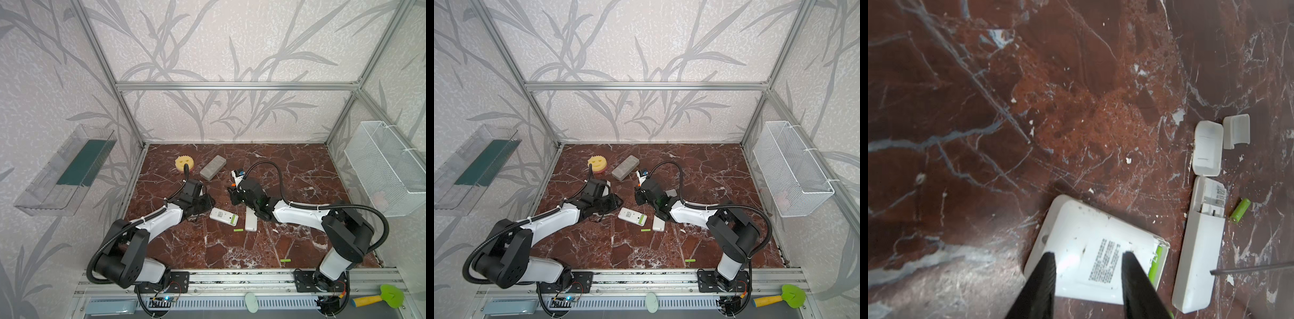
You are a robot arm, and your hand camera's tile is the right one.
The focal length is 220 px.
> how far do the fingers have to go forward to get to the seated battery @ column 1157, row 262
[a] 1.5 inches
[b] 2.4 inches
[b]
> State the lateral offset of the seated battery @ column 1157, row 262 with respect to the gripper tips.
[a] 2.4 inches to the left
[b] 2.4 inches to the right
[b]
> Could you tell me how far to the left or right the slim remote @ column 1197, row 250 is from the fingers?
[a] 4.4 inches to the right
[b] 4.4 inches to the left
[a]
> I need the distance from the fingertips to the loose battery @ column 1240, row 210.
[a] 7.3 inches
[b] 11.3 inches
[b]
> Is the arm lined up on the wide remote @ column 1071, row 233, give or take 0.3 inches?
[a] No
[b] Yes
[a]
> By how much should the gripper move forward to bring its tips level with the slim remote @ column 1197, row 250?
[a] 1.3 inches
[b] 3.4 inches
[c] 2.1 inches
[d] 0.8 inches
[b]
